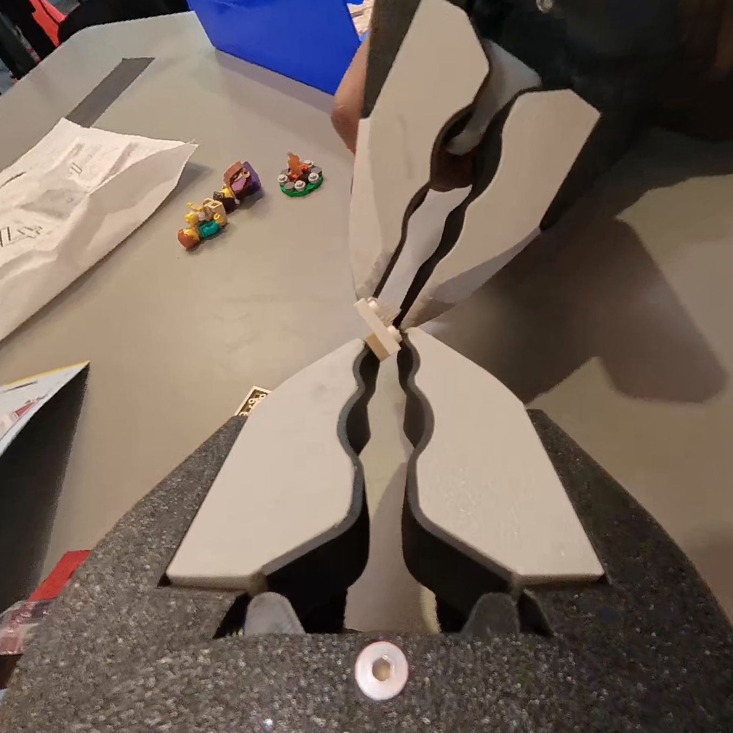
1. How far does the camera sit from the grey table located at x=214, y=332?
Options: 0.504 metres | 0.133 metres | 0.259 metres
0.259 metres
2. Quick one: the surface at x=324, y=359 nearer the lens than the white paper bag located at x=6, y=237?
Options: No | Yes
Yes
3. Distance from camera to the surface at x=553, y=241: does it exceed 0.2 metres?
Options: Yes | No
Yes
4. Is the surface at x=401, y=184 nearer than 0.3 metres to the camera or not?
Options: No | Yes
Yes
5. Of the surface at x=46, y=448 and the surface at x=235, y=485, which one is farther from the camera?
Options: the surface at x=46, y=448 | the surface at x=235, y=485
the surface at x=46, y=448
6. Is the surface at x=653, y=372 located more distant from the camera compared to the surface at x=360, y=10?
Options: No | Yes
No
